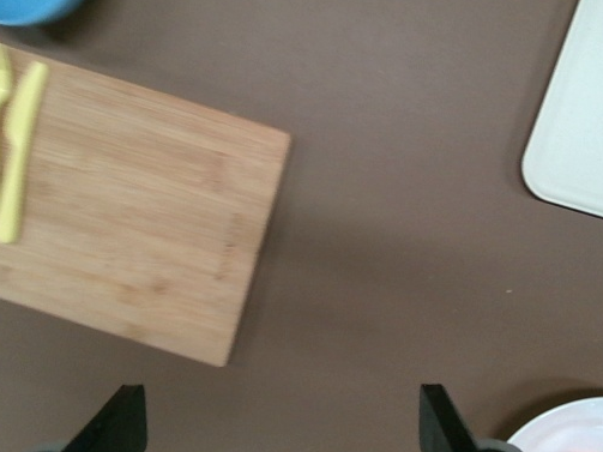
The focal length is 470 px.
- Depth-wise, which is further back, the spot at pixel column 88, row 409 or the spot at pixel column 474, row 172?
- the spot at pixel column 88, row 409
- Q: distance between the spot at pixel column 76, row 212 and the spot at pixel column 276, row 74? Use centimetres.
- 22.9 cm
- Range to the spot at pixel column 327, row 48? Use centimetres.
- 40.9 cm
